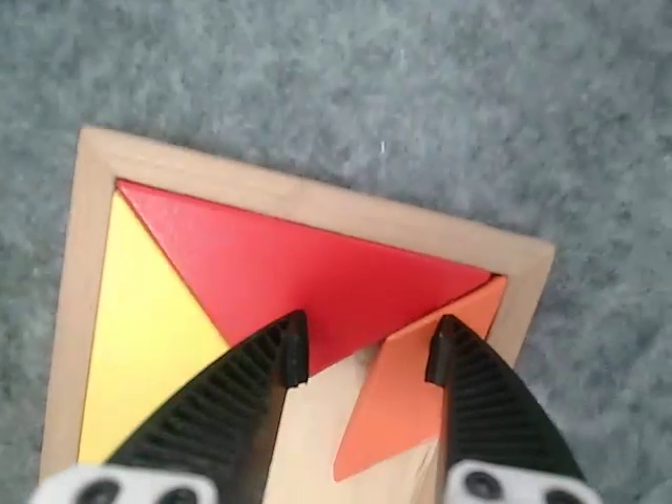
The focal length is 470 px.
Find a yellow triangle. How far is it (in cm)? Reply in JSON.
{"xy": [154, 338], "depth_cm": 12.5}
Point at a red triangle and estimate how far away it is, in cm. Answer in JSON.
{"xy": [253, 267], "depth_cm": 12.0}
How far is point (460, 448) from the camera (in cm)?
8.2
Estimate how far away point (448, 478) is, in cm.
7.5
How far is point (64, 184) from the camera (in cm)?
12.4
